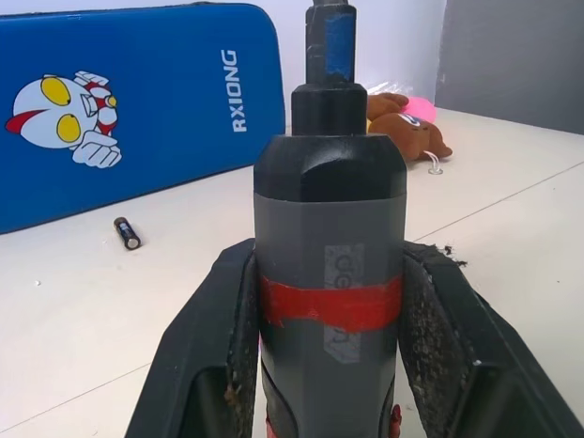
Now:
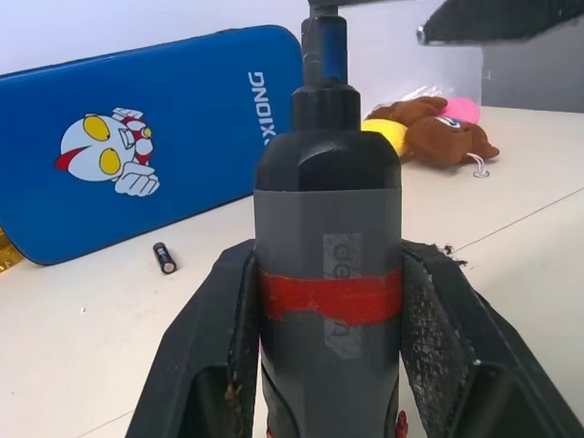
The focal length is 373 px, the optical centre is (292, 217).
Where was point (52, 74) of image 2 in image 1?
[6, 25]
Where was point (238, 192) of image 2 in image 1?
[206, 169]
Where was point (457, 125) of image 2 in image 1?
[417, 123]
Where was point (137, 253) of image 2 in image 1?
[96, 227]
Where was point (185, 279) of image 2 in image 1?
[151, 256]
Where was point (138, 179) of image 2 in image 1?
[99, 149]
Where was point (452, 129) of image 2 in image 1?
[412, 127]
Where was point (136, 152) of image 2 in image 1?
[99, 121]
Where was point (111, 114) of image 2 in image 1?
[73, 77]
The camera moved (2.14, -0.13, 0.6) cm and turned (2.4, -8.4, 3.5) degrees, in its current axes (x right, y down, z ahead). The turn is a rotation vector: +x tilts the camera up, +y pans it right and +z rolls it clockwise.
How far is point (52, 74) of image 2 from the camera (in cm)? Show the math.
In image 1: (6, 25)
Lens distortion: small
With the camera's turn undone = (6, 25) rotated by (-2.4, 8.4, -3.5) degrees = (80, 75)
Parallax in x = 80 - 52 = 28 px
Pixels from centre = 80 - 292 = -212 px
Depth = (focal length * move right - pixels from centre * move ahead) / parallax = (373 * 2.14 - (-212) * 0.6) / 28 = (798.22 - (-127.2)) / 28 = 925.42 / 28 = 33.1 cm
